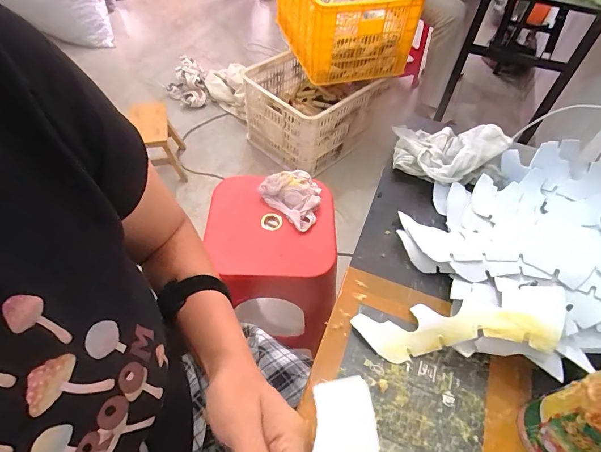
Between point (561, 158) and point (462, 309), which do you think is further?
point (561, 158)

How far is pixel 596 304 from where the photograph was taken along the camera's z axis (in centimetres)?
39.1

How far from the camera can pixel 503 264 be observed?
16.30 inches

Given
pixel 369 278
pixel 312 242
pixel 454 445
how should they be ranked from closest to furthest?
pixel 454 445, pixel 369 278, pixel 312 242

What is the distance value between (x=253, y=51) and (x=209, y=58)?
26.9cm

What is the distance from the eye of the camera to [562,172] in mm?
489

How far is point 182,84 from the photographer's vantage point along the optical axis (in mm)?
1828

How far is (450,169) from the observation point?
503 mm

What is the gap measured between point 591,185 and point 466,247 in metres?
0.19

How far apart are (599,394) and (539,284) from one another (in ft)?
0.53

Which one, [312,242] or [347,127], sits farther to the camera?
[347,127]

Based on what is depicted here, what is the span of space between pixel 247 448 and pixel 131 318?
0.364ft

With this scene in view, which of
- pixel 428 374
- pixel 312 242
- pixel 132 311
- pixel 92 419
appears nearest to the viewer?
pixel 92 419

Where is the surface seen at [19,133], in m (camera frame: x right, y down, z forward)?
(-0.153, -0.050, 0.198)

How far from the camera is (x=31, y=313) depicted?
0.19 metres

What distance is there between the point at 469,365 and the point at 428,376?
47mm

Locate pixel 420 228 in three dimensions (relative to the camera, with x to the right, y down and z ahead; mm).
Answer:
(159, 3, 481)

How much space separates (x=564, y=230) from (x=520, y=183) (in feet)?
0.28

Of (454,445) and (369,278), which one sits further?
(369,278)

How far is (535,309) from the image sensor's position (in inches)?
15.39

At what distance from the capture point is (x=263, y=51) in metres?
2.18

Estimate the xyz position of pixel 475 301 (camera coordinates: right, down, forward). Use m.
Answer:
(0.185, 0.080, 0.386)

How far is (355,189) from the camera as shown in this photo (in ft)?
5.16
